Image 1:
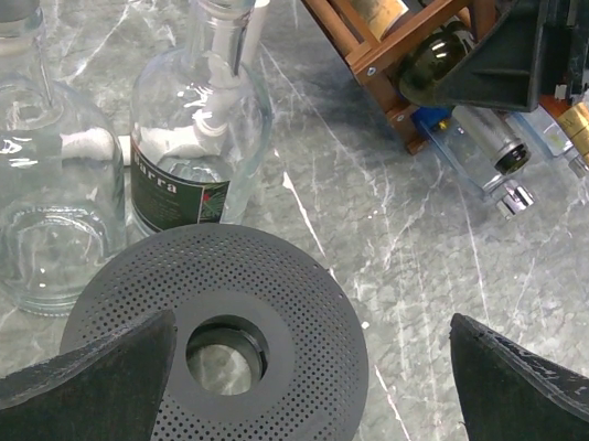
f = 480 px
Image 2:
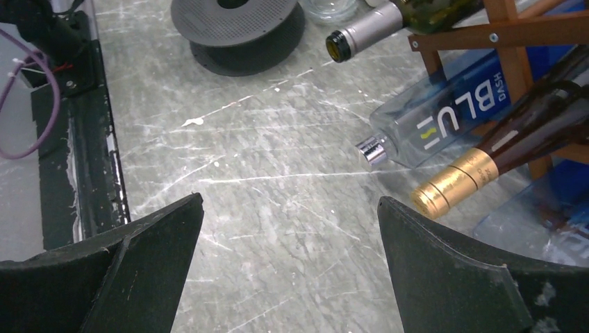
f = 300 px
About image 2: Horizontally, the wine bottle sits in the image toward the right.
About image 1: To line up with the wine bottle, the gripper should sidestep left.
